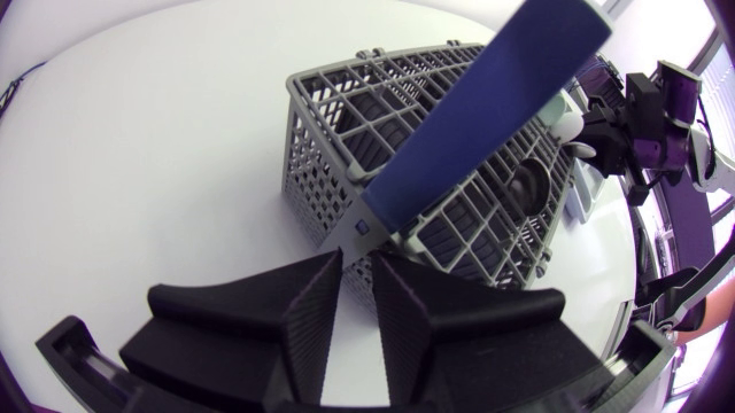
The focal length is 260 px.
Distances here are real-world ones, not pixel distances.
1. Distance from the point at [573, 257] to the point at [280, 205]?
about 42.9 cm
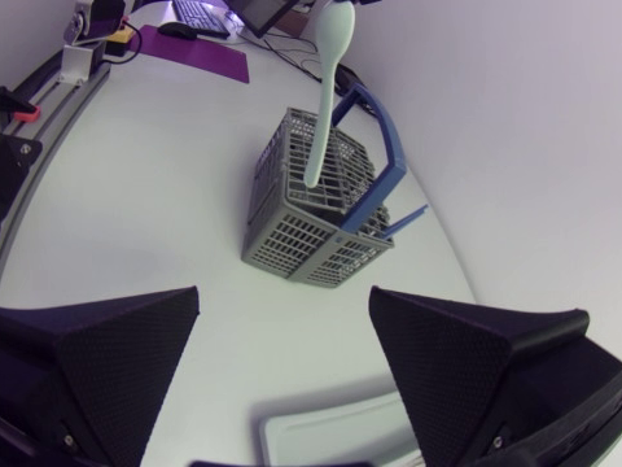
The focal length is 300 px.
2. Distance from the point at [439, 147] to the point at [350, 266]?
about 66.9 cm
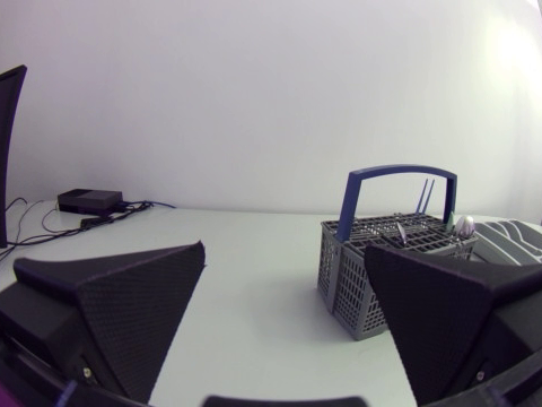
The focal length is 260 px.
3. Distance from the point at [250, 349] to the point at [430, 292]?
about 27.5 cm
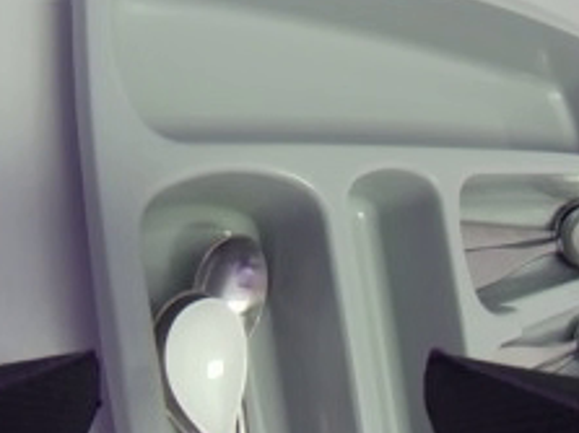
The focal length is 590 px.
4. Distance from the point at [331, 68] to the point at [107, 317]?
about 15.3 cm
